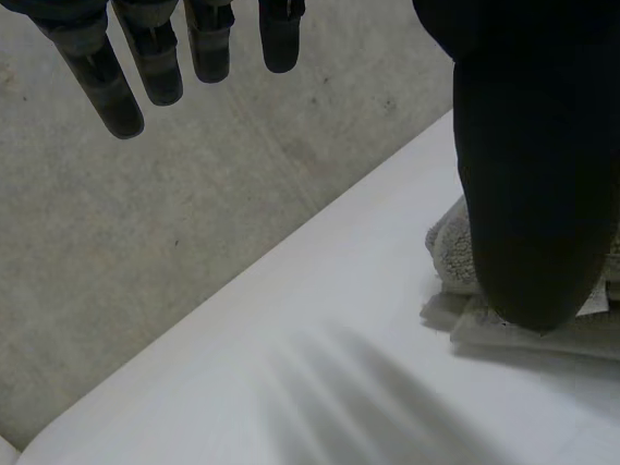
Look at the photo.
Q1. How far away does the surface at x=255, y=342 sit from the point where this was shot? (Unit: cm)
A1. about 44.2 cm

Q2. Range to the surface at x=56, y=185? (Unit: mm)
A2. about 578 mm

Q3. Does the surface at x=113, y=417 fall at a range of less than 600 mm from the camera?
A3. yes

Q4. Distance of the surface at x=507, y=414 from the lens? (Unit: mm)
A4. about 208 mm

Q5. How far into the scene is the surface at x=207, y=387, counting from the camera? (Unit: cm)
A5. about 41.7 cm

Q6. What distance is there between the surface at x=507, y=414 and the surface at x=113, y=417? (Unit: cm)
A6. about 45.0 cm

